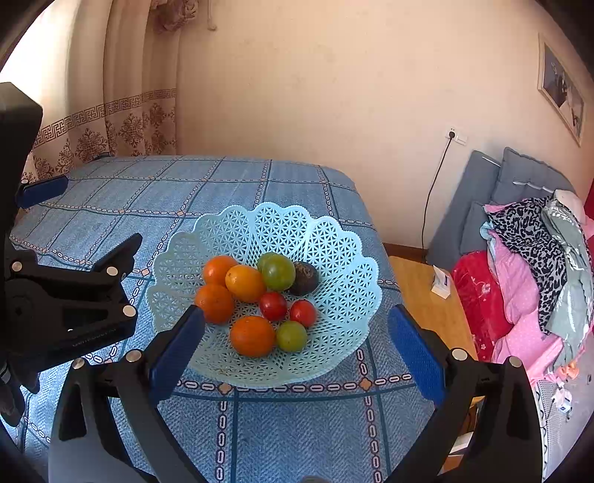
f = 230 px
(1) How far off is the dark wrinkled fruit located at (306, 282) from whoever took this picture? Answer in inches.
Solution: Approx. 9.1 inches.
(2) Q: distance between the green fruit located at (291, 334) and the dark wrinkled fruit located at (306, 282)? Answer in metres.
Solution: Approx. 0.066 metres.
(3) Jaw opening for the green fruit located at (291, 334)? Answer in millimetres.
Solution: Approx. 26 millimetres.
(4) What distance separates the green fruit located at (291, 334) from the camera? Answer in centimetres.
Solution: Approx. 17.7 centimetres.
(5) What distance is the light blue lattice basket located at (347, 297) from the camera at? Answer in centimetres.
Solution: Approx. 21.8 centimetres.
